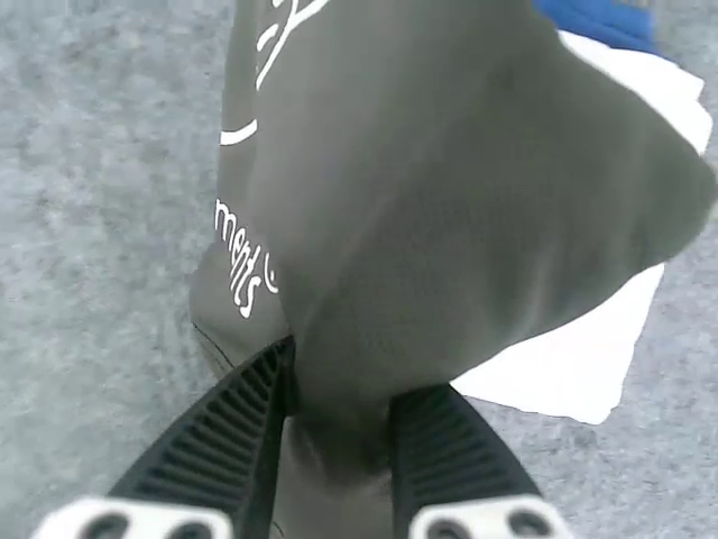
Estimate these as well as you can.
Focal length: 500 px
**Report the depth value at the spot at 7,78. In inches, please.**
About 8.5 inches.

**the depth at the spot at 193,96 in inches?**
About 9.0 inches.

**What's the z-distance of the spot at 111,355 from the camera in inches?**
About 9.6 inches.

**For the spot at 86,216 and the spot at 180,510, whose distance to the camera is larger?**
The spot at 86,216.

**For this image, is the spot at 101,136 less than 5 inches away from the camera? Answer yes or no.**
No.

